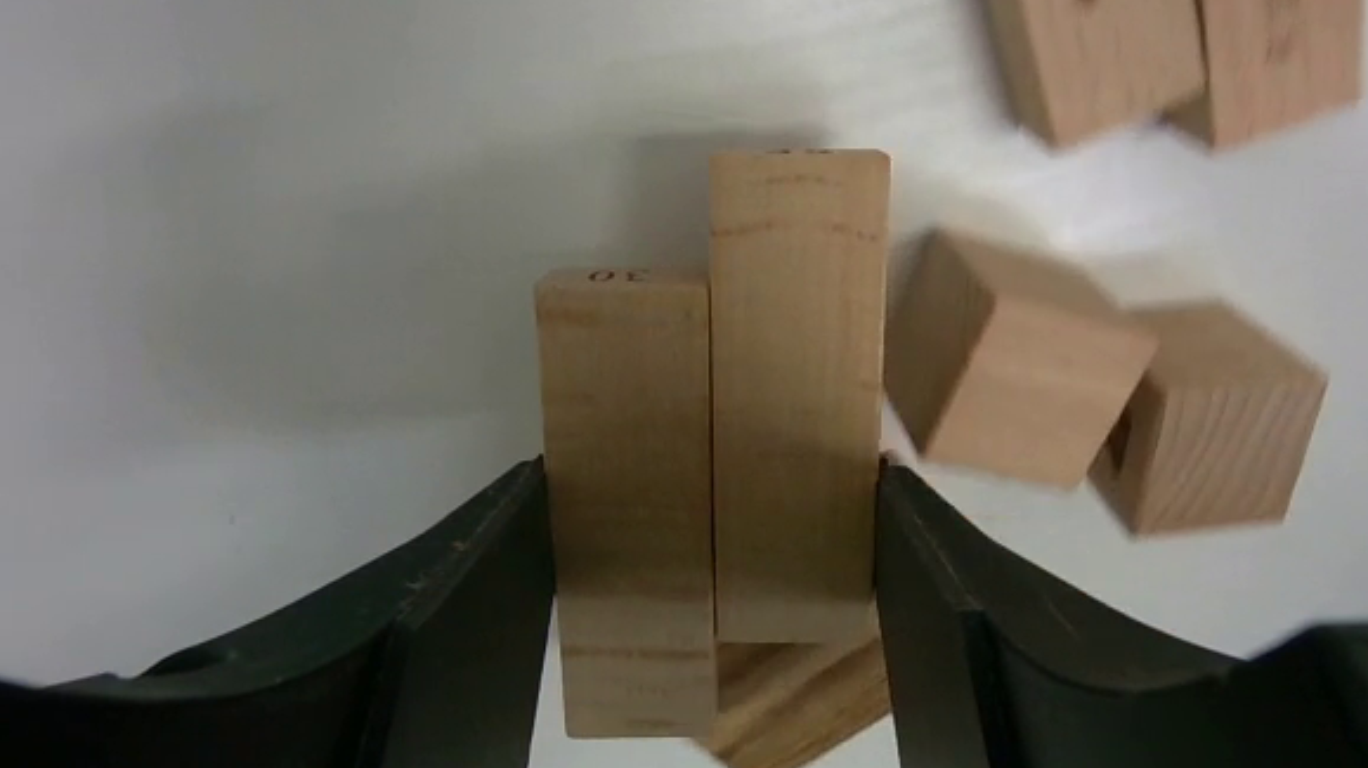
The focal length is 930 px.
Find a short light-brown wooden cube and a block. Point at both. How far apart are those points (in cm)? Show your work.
Short light-brown wooden cube: at (1017, 365), depth ≈ 14.0 cm
Block: at (797, 216), depth ≈ 12.7 cm
Gap across the image ≈ 3.9 cm
Depth gap = 14.0 − 12.7 = 1.3 cm
Straight-line distance = √(gap across the image² + depth gap²) = √(3.9² + 1.3²) = 4.1 cm
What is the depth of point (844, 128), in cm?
14.8
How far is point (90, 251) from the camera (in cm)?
14.0
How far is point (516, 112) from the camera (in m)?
0.139
